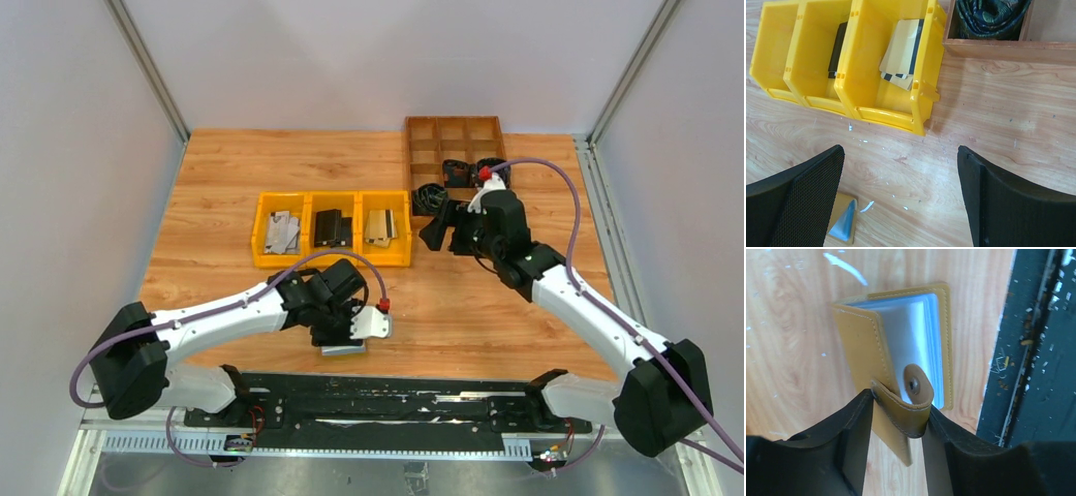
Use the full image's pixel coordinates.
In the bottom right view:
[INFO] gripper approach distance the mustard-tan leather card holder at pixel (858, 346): 0.029 metres
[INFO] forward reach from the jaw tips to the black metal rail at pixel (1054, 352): 0.041 metres
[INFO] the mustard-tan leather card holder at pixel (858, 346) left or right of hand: Left
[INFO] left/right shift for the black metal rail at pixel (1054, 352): Right: 0.120 metres
